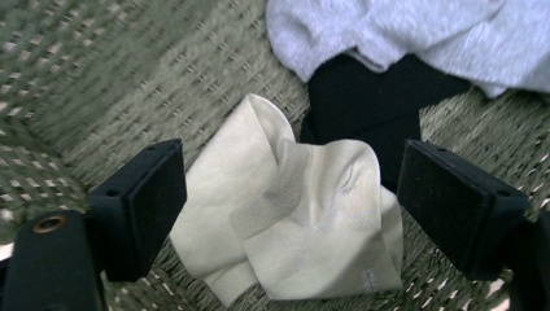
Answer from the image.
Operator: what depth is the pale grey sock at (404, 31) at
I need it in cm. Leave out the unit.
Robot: 16.1
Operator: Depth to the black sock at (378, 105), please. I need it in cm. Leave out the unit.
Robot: 17.0
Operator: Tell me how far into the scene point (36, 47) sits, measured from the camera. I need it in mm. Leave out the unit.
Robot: 159
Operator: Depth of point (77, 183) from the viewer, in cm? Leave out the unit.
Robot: 18.1
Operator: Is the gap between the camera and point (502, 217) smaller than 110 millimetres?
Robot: yep
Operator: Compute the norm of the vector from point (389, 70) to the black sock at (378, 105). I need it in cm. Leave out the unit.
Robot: 2.3
